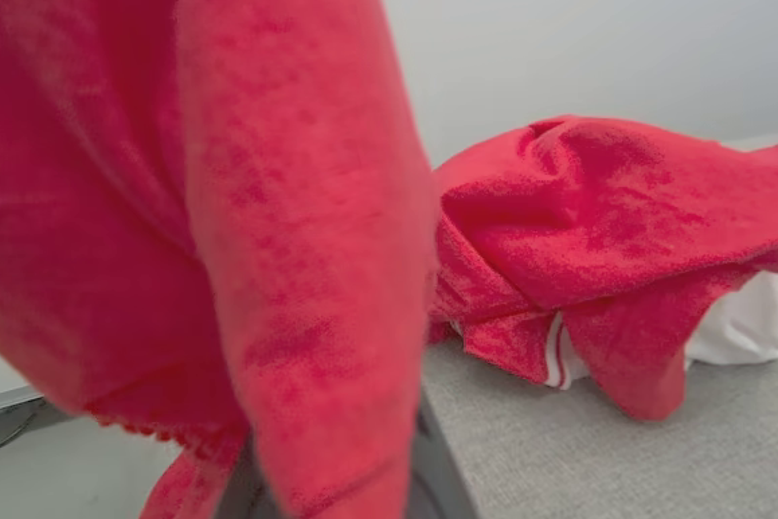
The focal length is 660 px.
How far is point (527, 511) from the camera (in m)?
0.232
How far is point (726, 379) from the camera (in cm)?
28.0
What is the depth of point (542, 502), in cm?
23.4
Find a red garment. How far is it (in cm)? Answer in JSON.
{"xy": [616, 221], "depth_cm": 23.3}
